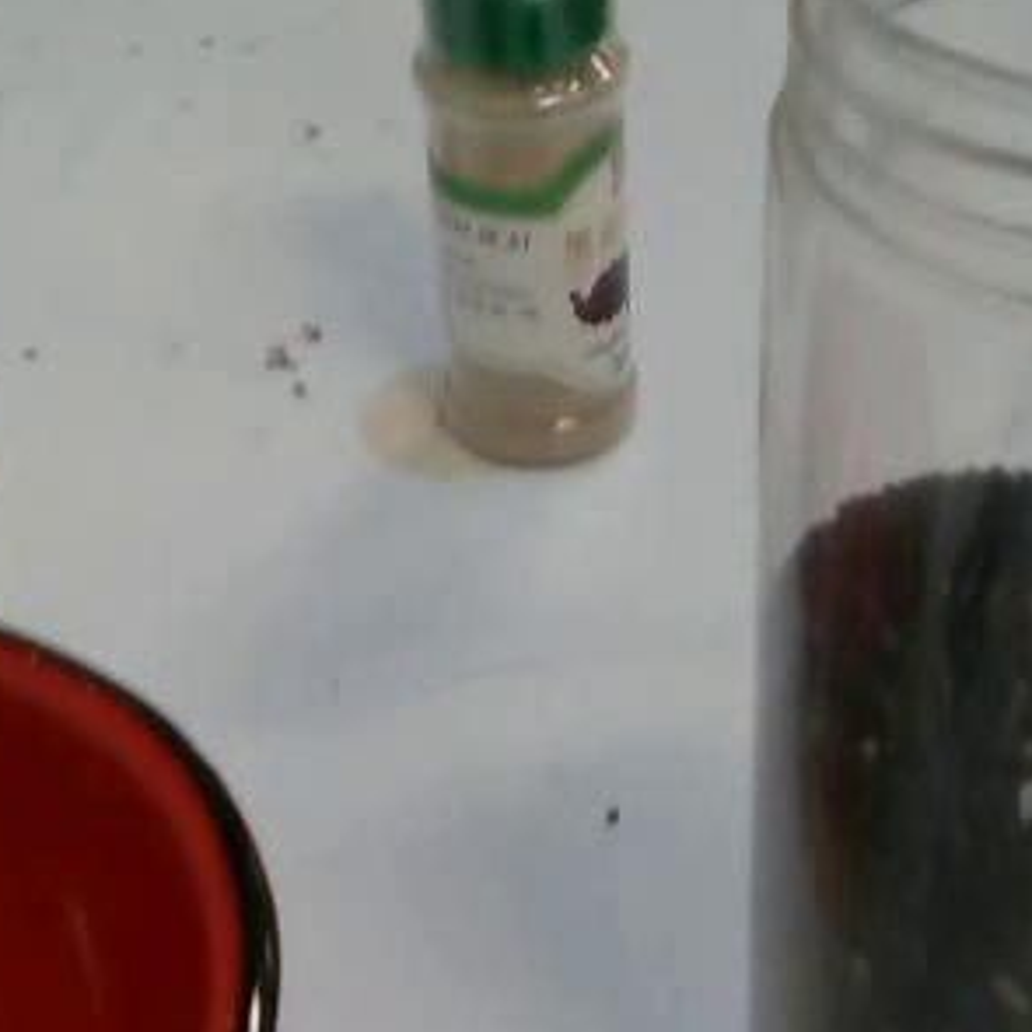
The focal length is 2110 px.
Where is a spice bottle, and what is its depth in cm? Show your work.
Location: (533, 225)
Opposite edges: (435, 225), (627, 220)
Size in pixels = √((627 − 435)² + (225 − 220)²) = 192 px
Actual size ≈ 3.5 cm
Depth = focal length × actual size ÷ size in pixels = 2110 × 3.5 ÷ 192 = 38.5 cm
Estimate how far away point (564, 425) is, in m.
0.411
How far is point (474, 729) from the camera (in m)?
0.367
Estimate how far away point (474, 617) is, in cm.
38.8
